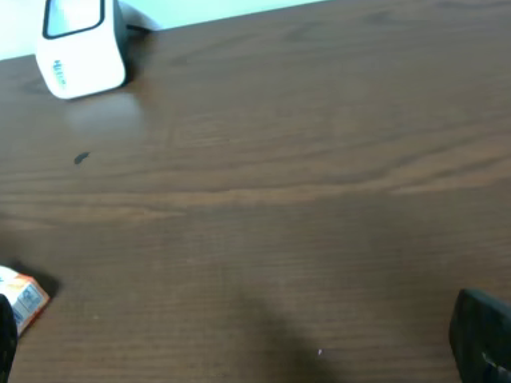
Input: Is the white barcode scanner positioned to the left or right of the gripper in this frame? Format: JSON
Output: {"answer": "left"}
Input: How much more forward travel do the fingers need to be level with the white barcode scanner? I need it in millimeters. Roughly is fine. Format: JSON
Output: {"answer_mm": 386}
